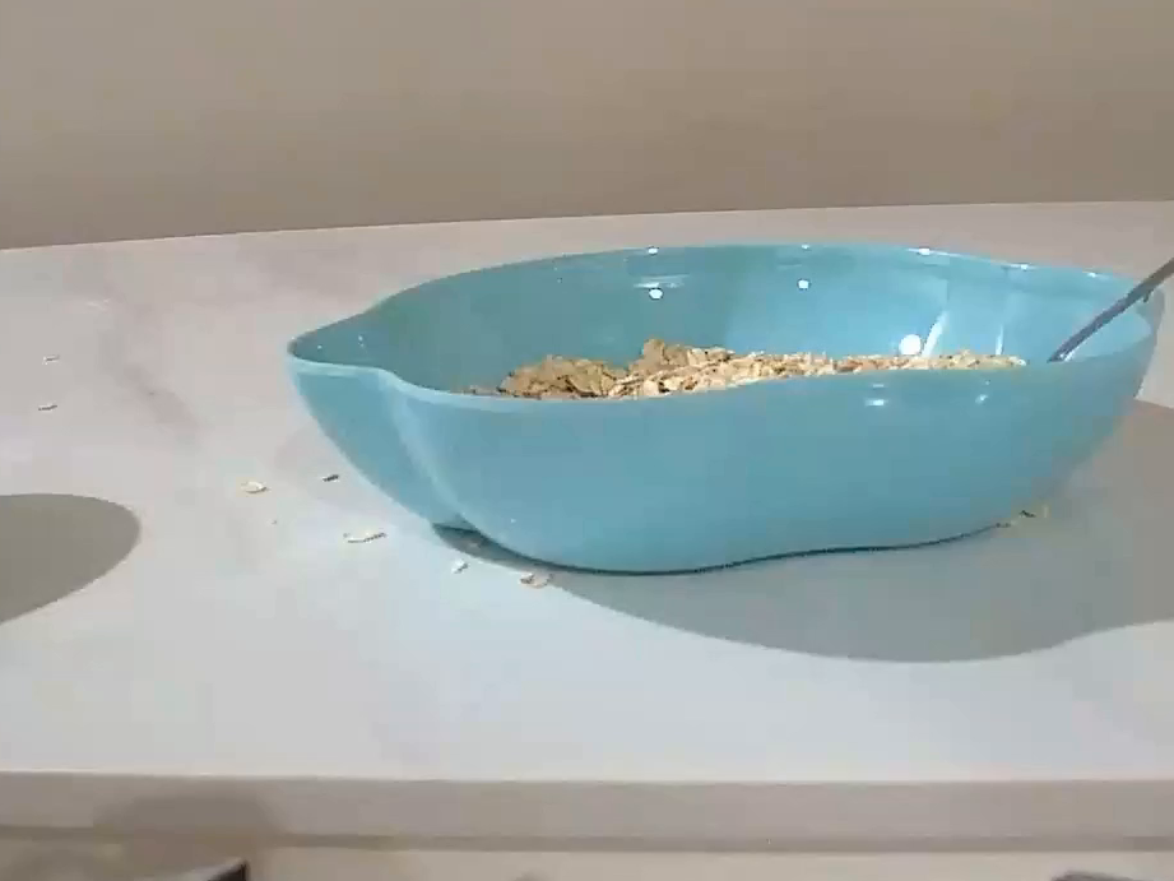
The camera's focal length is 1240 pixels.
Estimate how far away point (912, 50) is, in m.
1.082
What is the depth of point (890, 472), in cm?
27.5
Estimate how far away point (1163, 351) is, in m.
0.497
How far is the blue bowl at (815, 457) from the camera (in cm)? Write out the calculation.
Actual span ~ 19.3 cm
Edges: (329, 434), (1144, 373)
Apparent span = sqrt((1144 - 329)**2 + (434 - 373)**2) = 817 px
Distance from the camera = focal length * actual span / apparent span = 1240 * 19.3 / 817 = 29.3 cm
